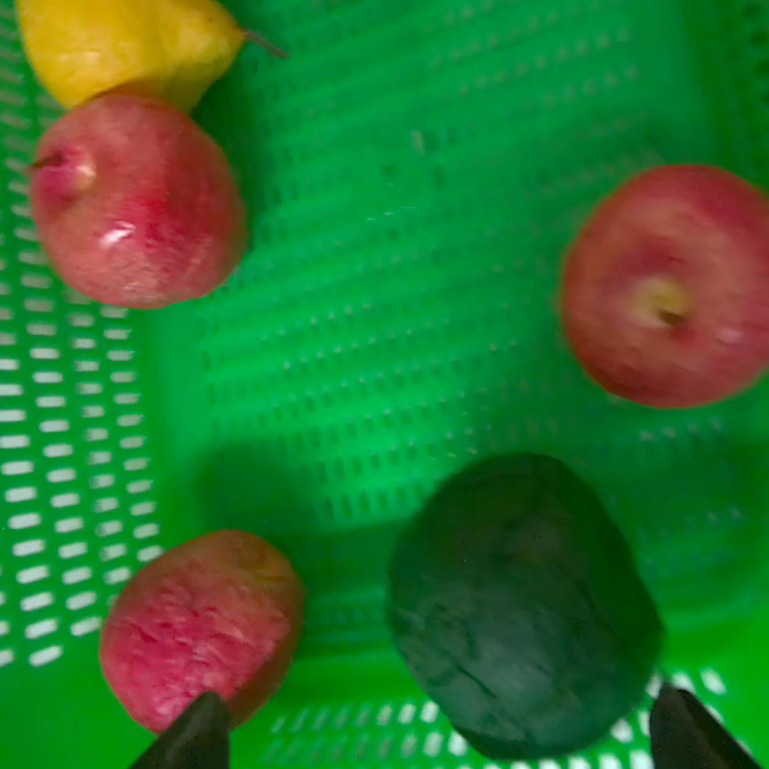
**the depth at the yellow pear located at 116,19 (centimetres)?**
About 17.5 centimetres.

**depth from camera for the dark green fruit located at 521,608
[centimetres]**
12.1 centimetres.

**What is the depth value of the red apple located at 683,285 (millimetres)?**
Maybe 128 millimetres.

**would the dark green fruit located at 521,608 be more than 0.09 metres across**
No

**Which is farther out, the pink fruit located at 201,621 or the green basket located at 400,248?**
The farther one is the green basket.

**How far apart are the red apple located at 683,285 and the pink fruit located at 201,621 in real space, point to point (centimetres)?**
~14.5 centimetres

